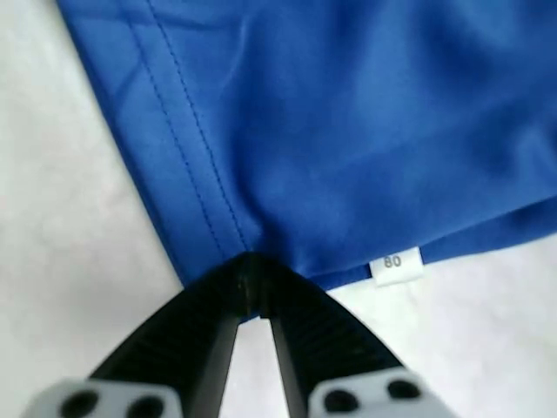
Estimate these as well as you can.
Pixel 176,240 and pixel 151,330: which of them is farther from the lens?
Pixel 176,240
